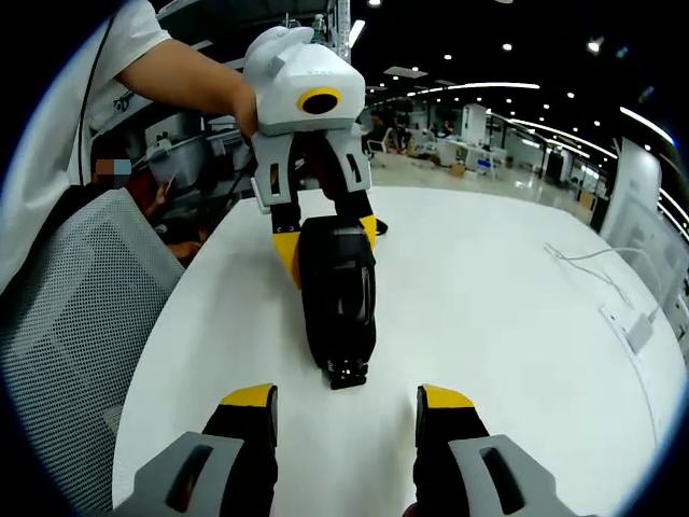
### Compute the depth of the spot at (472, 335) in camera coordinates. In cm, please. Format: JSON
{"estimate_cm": 17.6}

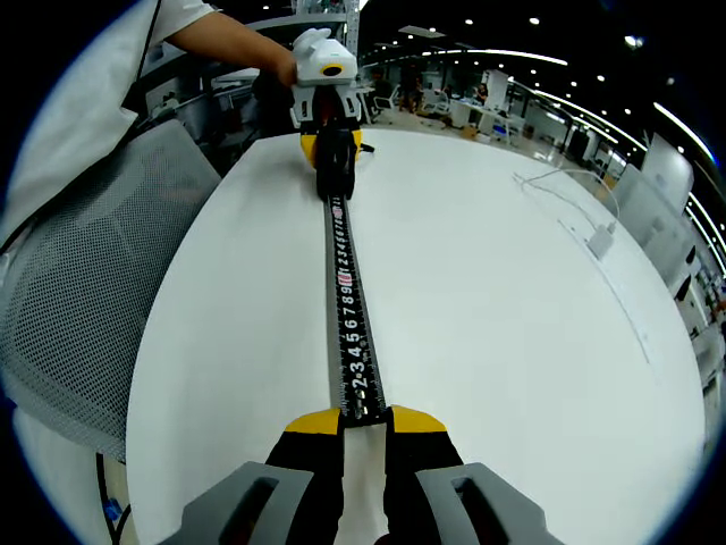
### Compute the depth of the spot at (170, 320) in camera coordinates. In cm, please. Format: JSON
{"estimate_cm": 15.2}

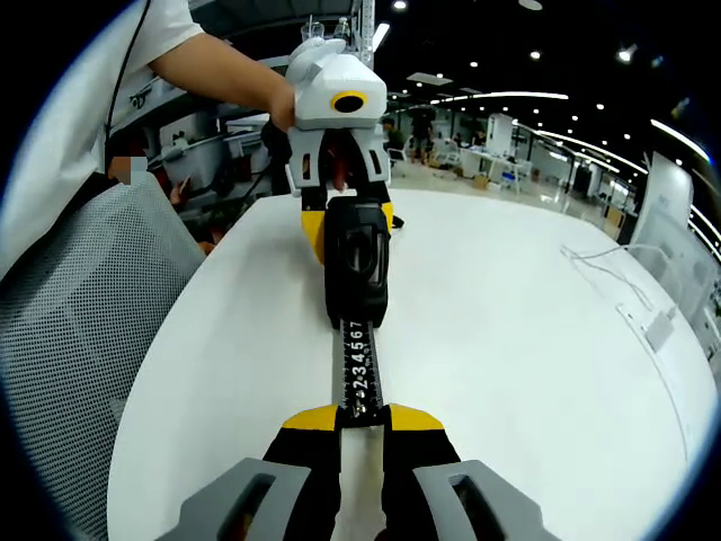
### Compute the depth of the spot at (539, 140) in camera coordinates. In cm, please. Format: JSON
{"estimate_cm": 340.1}

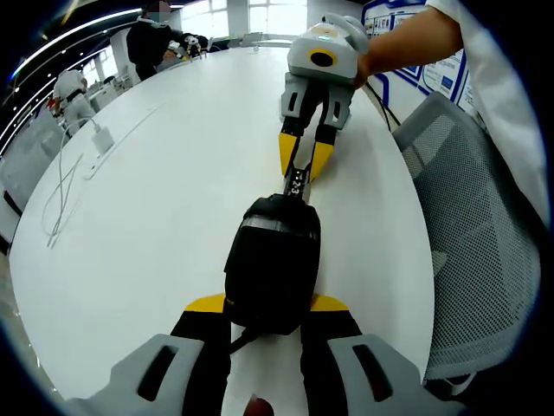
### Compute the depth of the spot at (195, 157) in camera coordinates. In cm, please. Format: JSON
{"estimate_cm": 24.3}

